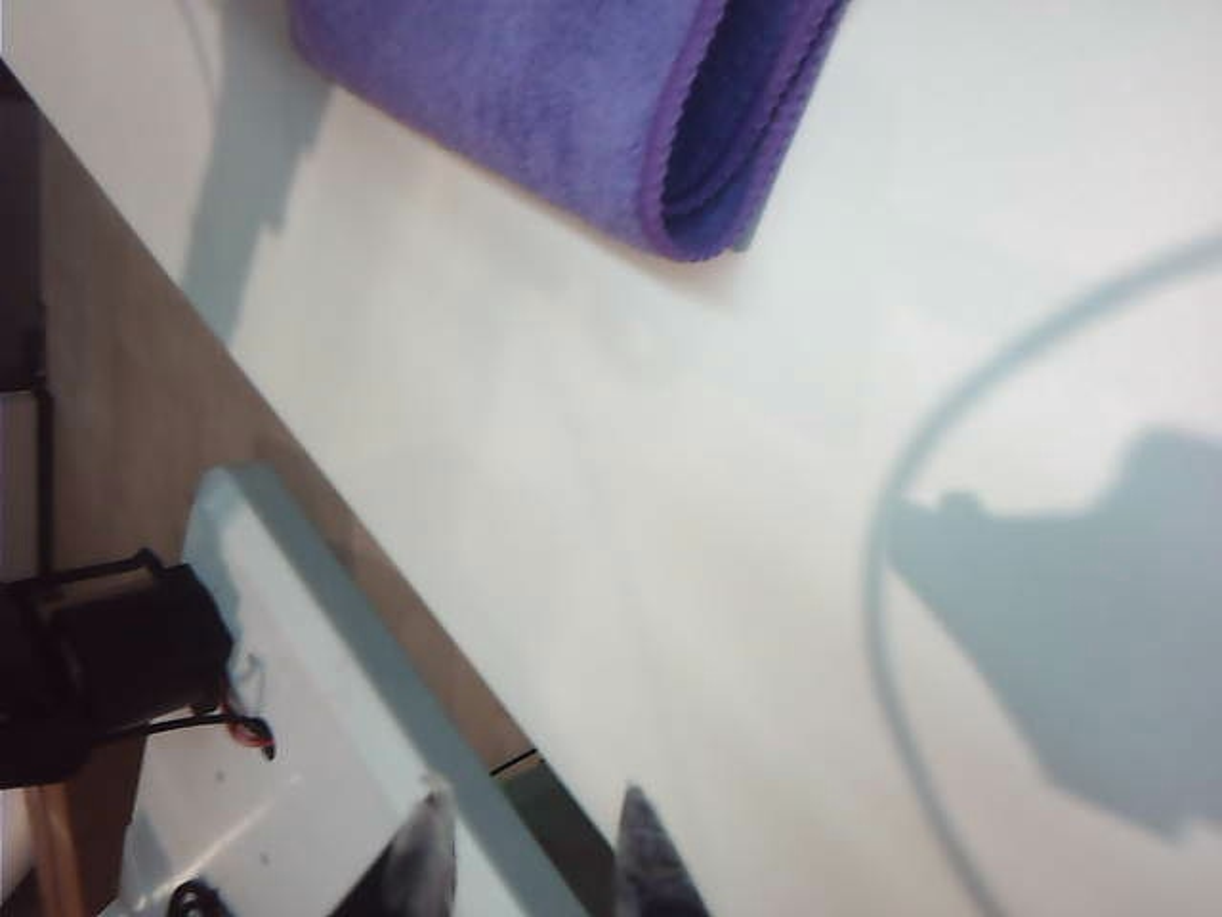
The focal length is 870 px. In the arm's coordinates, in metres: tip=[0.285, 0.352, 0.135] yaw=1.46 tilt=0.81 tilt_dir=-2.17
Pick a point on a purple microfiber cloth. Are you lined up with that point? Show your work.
Purple microfiber cloth: at (646, 113)
Where the gripper would land, going straight down: (926, 584)
Gap right in the image ≈ -0.044 m
Gap up in the image ≈ 0.084 m
Image right, in the arm's axes = (cos(yaw), sin(yaw)) = (cos(1.46), sin(1.46)) = (0.111, 0.994)
Image up, in the arm's axes = (-sin(yaw), cos(yaw)) = (-0.994, 0.111)
Move = gap right · image right + gap up · image up = -0.044 · (0.111, 0.994) + 0.084 · (-0.994, 0.111) = (-0.088, -0.034) m
Target = tip + move = (0.285, 0.352) + (-0.088, -0.034) = (0.197, 0.318) m
Length of the move = √((-0.088)² + (-0.034)²) = 0.094 m
Lined up (within 0.02 m)? 0.094 ≥ 0.02, so no
